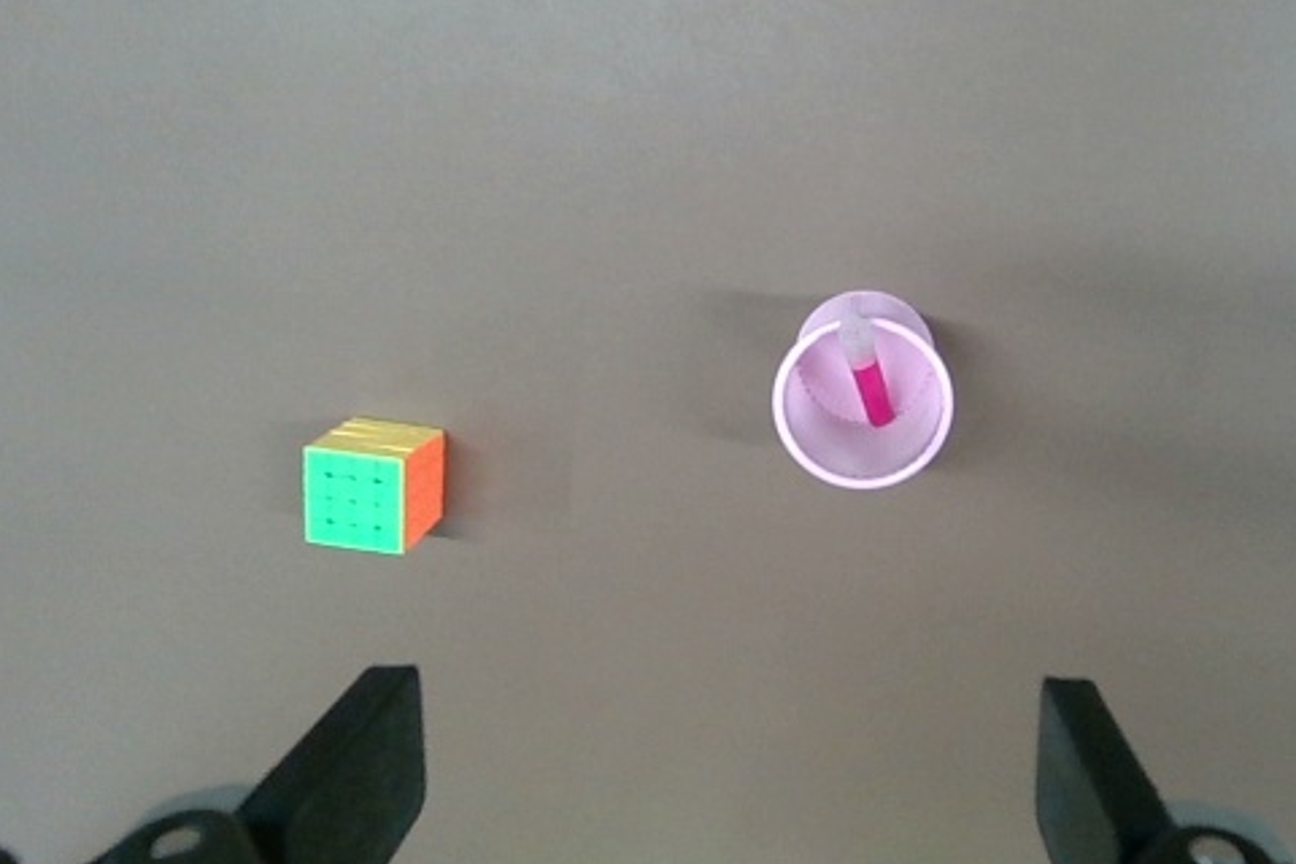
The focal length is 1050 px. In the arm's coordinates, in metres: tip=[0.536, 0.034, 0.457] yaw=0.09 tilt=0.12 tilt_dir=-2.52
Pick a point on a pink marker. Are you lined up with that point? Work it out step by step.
Pink marker: at (857, 333)
Going straight down, the gripper lands at: (852, 362)
Gap right in the picture ≈ 0.003 m
Gap up in the picture ≈ 0.015 m
Picture right, in the arm's axes = (cos(yaw), sin(yaw)) = (cos(0.09), sin(0.09)) = (0.996, 0.090)
Picture up, in the arm's axes = (-sin(yaw), cos(yaw)) = (-0.090, 0.996)
Move = gap right * picture right + gap up * picture up = 0.003 * (0.996, 0.090) + 0.015 * (-0.090, 0.996) = (0.002, 0.015) m
New position = tip + move = (0.536, 0.034) + (0.002, 0.015) = (0.538, 0.049) m
Length of the move = sqrt(0.002^2 + 0.015^2) = 0.015 m
Lined up (within 0.02 m)? 0.015 < 0.02, so yes
